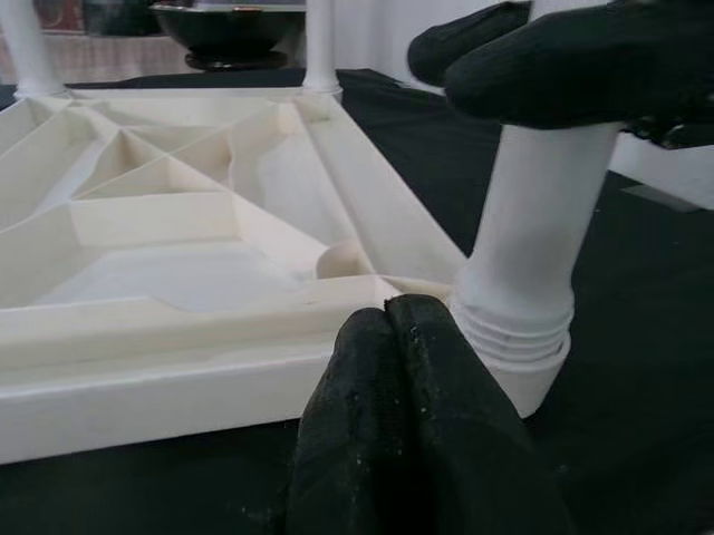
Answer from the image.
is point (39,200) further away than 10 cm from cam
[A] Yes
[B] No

A

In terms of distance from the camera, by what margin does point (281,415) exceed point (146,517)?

2.5 cm

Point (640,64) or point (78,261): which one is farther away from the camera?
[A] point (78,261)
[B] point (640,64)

A

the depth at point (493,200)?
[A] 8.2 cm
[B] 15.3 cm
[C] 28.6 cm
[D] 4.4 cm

B

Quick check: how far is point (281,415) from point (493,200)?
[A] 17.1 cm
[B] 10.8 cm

B

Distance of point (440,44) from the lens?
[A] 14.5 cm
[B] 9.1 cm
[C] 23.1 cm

A

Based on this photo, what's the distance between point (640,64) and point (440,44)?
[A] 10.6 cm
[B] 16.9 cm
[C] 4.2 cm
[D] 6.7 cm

D

